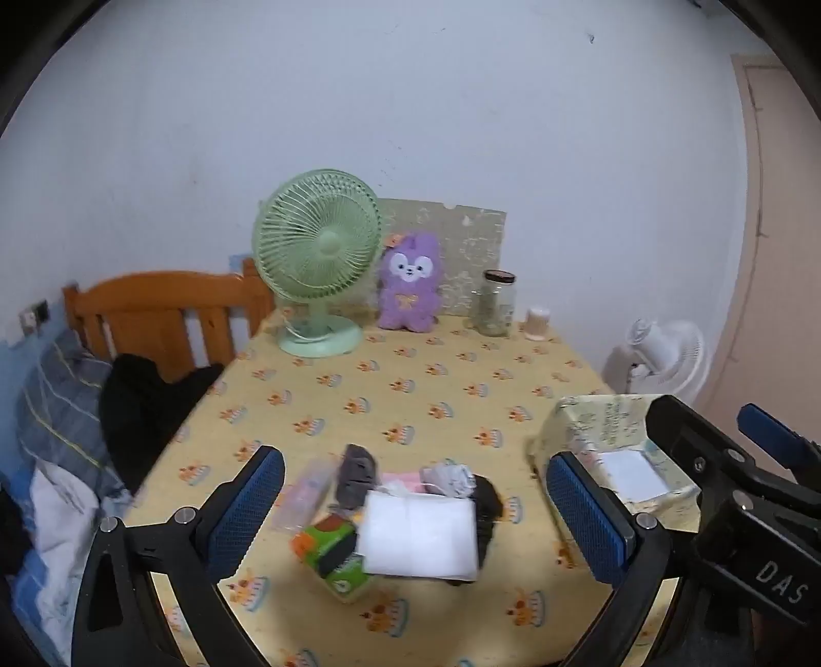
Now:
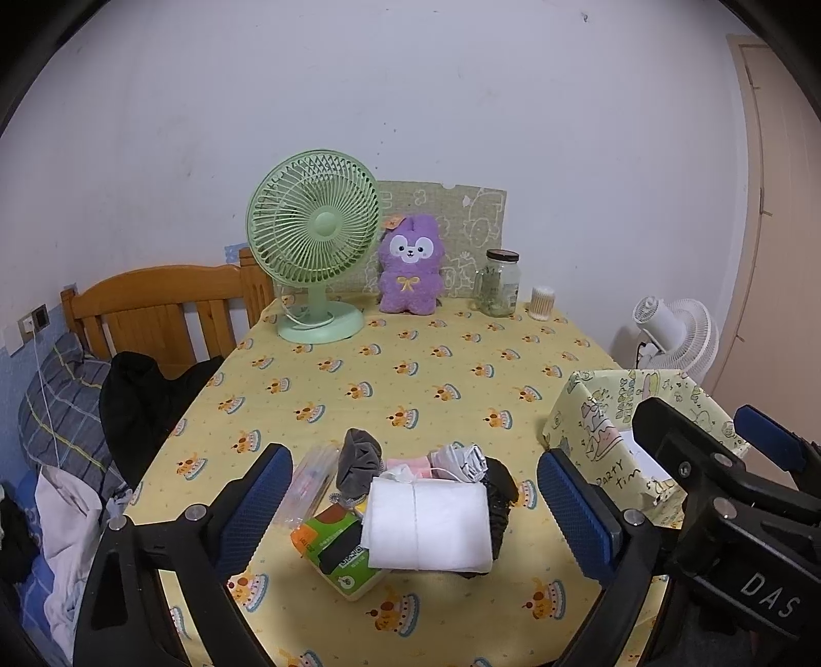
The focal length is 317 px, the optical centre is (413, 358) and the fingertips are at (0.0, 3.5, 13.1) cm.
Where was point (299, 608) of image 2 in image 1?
[297, 610]
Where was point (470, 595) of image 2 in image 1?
[456, 601]
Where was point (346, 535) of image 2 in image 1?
[342, 543]
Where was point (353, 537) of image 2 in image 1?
[348, 545]
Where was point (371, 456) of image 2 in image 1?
[367, 471]
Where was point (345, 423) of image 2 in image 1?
[342, 437]
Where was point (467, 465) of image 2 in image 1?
[455, 482]
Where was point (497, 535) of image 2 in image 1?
[483, 547]
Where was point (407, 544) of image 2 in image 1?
[399, 553]
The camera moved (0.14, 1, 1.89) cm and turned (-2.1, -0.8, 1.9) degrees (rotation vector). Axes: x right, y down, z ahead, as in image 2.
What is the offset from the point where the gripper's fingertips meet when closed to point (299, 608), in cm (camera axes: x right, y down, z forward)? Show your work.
Same point in image 1: (297, 610)
Lens distortion: too large to triangulate
Depth ≈ 16.9 cm
Right of the camera ≈ -8.5 cm
Down from the camera ≈ 18.6 cm
Offset = (right, down, depth) - fingertips = (-8.5, 18.6, 16.9) - (0.0, 3.5, 13.1) = (-8.5, 15.1, 3.8) cm
Between the fingers? no
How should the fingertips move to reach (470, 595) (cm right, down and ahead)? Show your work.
Same point in image 1: (456, 601)
Lens distortion: too large to triangulate
Depth ≈ 18.9 cm
Right of the camera ≈ 4.3 cm
Down from the camera ≈ 18.0 cm
Offset = (right, down, depth) - fingertips = (4.3, 18.0, 18.9) - (0.0, 3.5, 13.1) = (4.3, 14.5, 5.8) cm
Between the fingers? no
